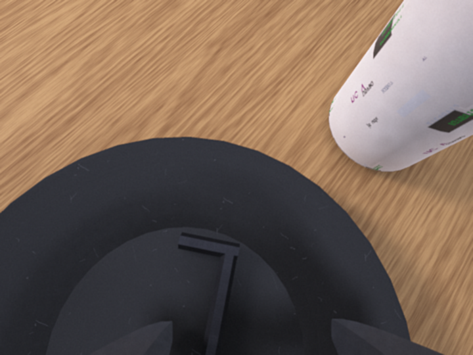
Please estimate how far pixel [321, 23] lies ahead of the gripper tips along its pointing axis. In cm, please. 6.6 cm.
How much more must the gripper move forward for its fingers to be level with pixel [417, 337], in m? 0.012 m.
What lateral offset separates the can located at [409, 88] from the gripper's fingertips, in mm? Right: 62 mm.
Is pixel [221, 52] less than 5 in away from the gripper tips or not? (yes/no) No.
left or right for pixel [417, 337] Right.
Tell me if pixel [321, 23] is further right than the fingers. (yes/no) Yes.
